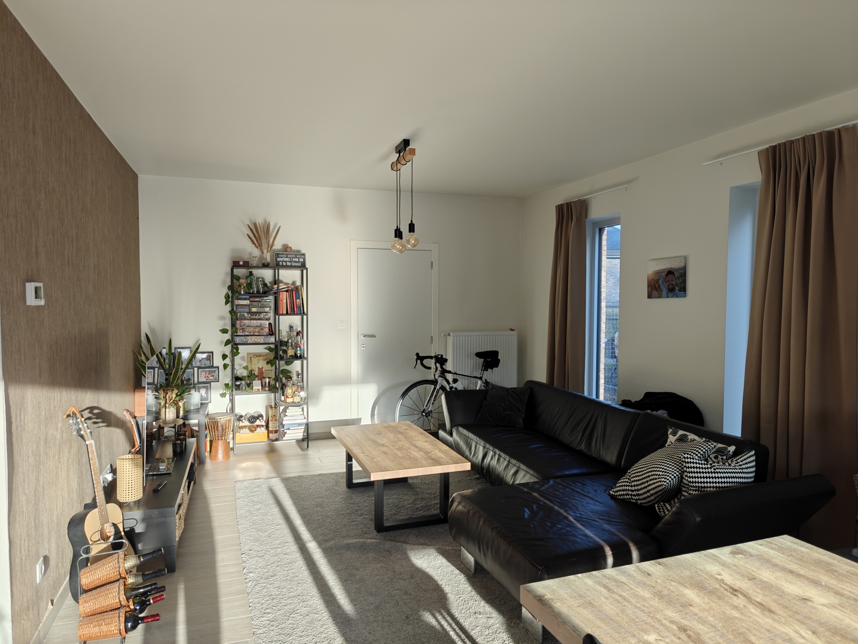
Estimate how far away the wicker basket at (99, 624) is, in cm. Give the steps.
Edge pixels: (78, 627), (124, 622)
True size ≈ 19.5 cm
Size in pixels = sqrt((124 - 78)^2 + (627 - 622)^2) = 46 px
Focal length ≈ 570 px
Distance = focal length * true size / size in pixels = 570 * 19.5 / 46 = 241.6 cm
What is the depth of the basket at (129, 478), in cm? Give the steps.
Edge pixels: (128, 454), (129, 502)
True size ≈ 26.5 cm
Size in pixels = sqrt((129 - 128)^2 + (502 - 454)^2) = 48 px
Distance = focal length * true size / size in pixels = 570 * 26.5 / 48 = 314.7 cm
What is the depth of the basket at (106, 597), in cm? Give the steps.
Edge pixels: (78, 606), (124, 592)
True size ≈ 20.2 cm
Size in pixels = sqrt((124 - 78)^2 + (606 - 592)^2) = 48 px
Distance = focal length * true size / size in pixels = 570 * 20.2 / 48 = 239.9 cm
